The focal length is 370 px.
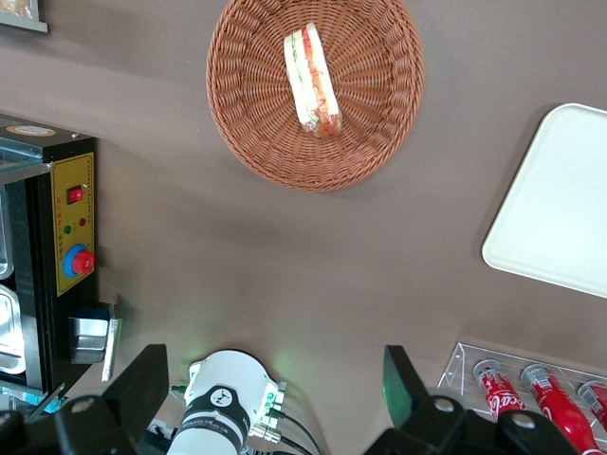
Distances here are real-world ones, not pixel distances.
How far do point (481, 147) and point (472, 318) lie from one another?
30.4 cm

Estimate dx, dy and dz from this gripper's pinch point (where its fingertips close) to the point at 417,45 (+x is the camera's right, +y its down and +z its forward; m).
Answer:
(0.152, -0.286, 0.294)

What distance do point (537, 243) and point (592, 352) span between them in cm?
24.6

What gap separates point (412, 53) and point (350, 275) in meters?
0.361

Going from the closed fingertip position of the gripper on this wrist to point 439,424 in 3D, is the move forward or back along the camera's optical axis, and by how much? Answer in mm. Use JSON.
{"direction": "back", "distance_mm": 67}

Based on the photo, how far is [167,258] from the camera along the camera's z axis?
684mm

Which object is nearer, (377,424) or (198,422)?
(198,422)

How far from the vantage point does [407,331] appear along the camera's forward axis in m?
0.680

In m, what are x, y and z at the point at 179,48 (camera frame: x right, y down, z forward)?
(-0.189, -0.275, 0.548)

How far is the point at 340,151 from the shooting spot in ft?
1.837

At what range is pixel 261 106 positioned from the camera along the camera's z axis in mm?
551

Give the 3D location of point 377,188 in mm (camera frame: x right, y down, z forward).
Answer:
(113, -71, 588)

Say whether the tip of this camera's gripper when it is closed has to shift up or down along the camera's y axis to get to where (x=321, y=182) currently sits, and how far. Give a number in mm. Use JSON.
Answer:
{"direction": "up", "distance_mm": 126}

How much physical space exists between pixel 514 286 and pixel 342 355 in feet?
1.094

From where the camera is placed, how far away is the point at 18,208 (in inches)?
20.64

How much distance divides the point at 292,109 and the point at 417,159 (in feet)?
0.673

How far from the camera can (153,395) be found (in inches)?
5.29

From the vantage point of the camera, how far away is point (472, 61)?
1.663 ft

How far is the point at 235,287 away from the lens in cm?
69.0

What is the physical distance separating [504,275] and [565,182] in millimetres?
172

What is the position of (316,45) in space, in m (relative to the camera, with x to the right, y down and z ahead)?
(0.013, -0.237, 0.465)

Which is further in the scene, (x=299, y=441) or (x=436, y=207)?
(x=299, y=441)

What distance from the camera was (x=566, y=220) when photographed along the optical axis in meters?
0.570

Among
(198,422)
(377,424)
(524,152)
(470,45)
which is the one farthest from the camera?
(377,424)

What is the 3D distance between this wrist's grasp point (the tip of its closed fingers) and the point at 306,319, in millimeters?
545

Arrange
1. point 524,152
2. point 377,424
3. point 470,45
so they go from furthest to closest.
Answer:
point 377,424 > point 524,152 > point 470,45
